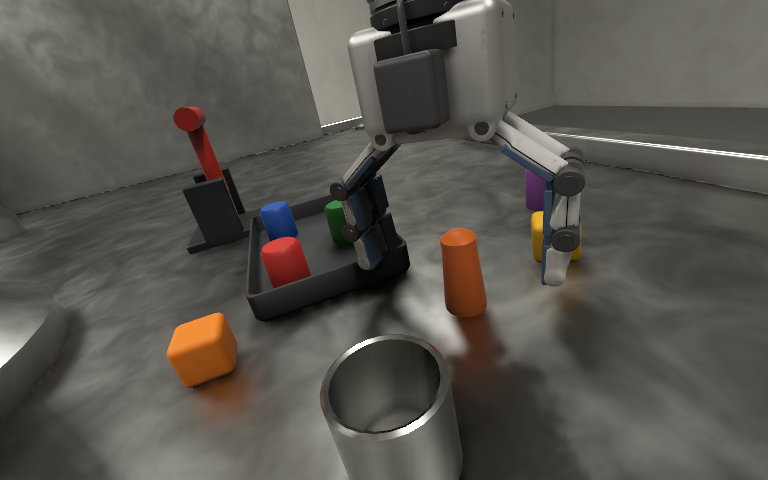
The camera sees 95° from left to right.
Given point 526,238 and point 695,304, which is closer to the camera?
point 695,304

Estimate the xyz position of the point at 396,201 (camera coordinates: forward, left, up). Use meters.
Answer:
(0.492, -0.018, 0.054)

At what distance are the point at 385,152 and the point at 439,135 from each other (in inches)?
1.68

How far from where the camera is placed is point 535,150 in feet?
0.61

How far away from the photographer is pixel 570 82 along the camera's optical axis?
5628 mm

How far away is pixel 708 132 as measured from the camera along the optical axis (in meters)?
3.22

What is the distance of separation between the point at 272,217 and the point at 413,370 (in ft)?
0.97

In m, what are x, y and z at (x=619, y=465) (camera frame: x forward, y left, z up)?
(0.144, -0.097, -0.093)

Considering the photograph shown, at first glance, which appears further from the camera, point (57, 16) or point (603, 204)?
point (57, 16)

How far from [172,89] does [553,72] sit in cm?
634.2

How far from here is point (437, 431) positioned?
13.0cm

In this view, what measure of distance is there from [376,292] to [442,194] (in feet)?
0.75

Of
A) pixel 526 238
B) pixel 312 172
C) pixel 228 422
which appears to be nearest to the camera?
pixel 228 422

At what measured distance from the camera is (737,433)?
0.480 feet

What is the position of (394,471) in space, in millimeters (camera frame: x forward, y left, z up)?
(128, -4, -85)

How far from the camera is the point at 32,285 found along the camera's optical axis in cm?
37.2

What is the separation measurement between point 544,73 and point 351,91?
3.29m

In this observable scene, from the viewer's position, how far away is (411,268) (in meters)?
0.32

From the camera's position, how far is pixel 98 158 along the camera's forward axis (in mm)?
1089

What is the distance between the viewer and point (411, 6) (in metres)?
0.17

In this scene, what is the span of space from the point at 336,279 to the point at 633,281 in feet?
0.71

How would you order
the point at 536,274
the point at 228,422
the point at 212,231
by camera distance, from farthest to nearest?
1. the point at 212,231
2. the point at 536,274
3. the point at 228,422

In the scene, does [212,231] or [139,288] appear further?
[212,231]
